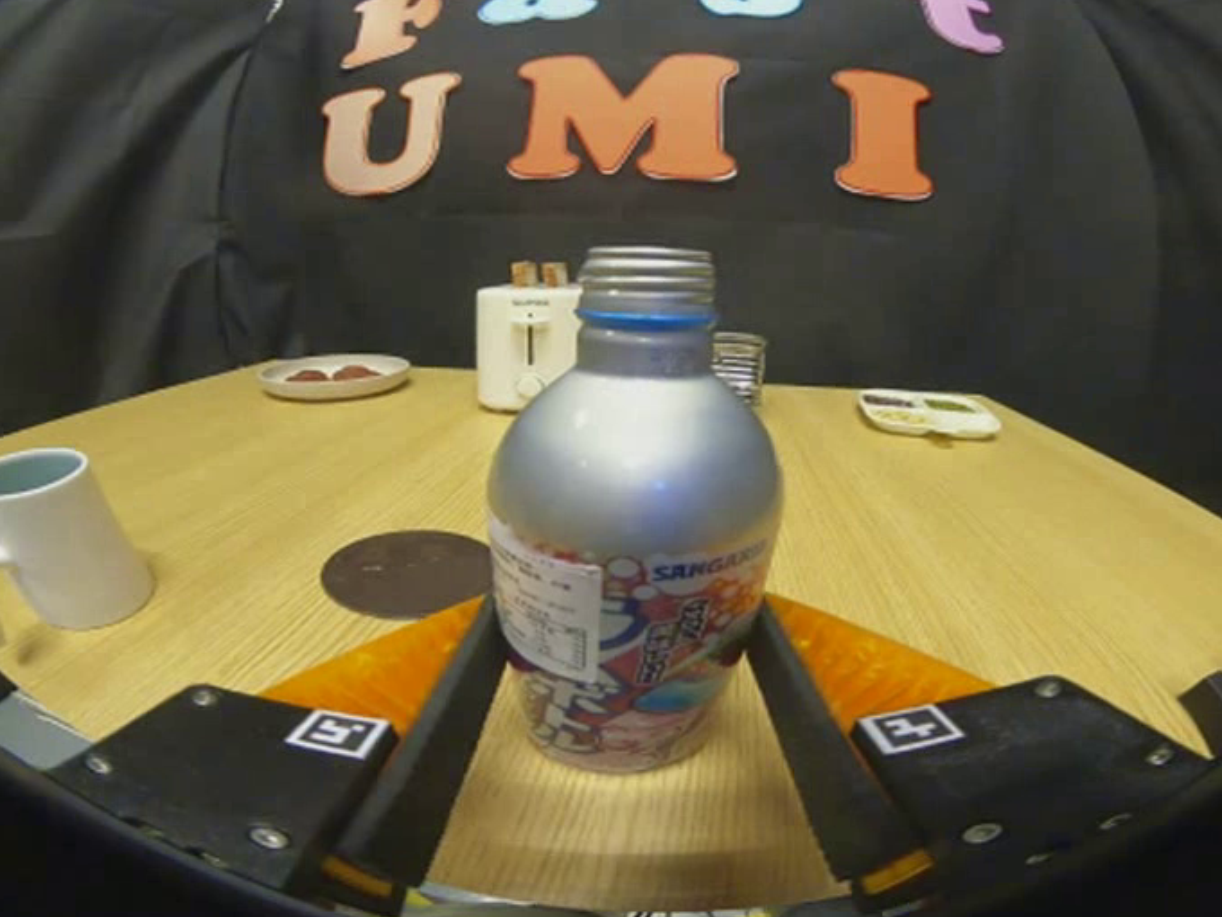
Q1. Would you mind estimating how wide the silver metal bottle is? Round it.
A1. 6 centimeters

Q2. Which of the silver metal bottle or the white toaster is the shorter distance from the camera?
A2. The silver metal bottle

